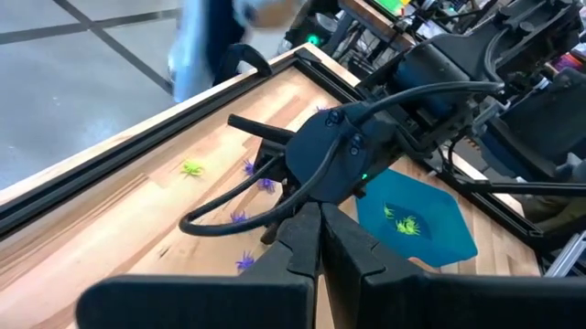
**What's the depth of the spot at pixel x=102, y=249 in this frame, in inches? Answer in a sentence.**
The camera is separated from the spot at pixel x=102, y=249 by 11.3 inches.

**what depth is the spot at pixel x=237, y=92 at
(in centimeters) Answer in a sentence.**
Looking through the camera, the spot at pixel x=237, y=92 is about 53.4 centimeters away.

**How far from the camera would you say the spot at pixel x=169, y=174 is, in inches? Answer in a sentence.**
Measured from the camera, the spot at pixel x=169, y=174 is 14.8 inches away.

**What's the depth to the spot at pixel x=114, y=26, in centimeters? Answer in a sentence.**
The spot at pixel x=114, y=26 is at a depth of 189.1 centimeters.

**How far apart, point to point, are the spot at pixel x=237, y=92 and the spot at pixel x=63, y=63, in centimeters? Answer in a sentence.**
The actual distance between the spot at pixel x=237, y=92 and the spot at pixel x=63, y=63 is close to 151.5 centimeters.

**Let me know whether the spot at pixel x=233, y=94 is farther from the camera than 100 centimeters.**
nope

